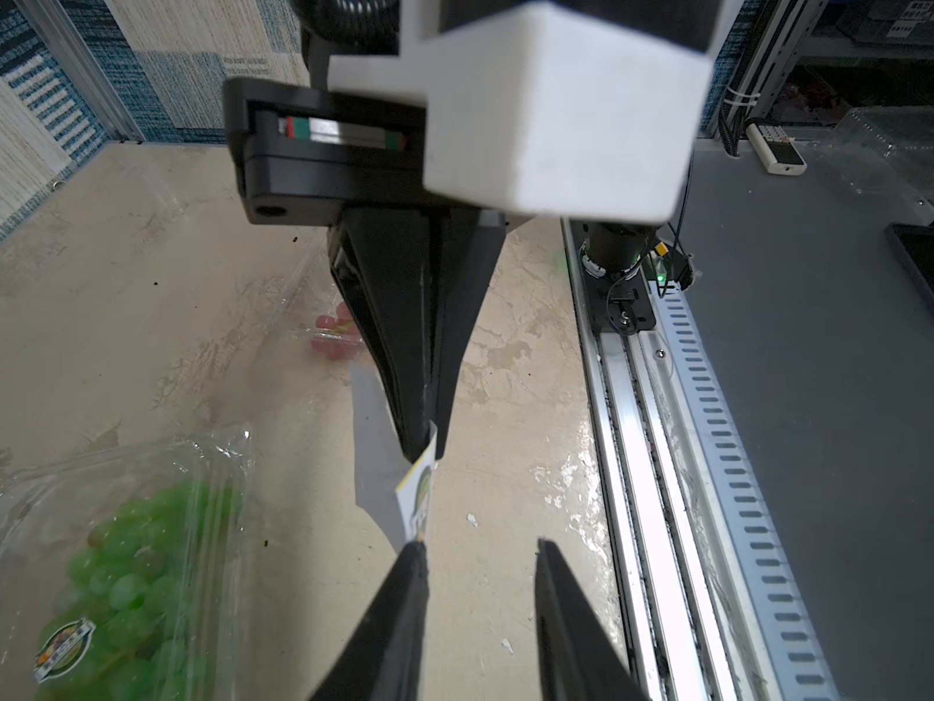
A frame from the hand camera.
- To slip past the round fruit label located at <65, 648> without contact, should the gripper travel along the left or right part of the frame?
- right
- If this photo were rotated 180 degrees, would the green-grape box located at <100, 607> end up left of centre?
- no
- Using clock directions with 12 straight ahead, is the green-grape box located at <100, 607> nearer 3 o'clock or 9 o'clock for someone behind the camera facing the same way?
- 9 o'clock
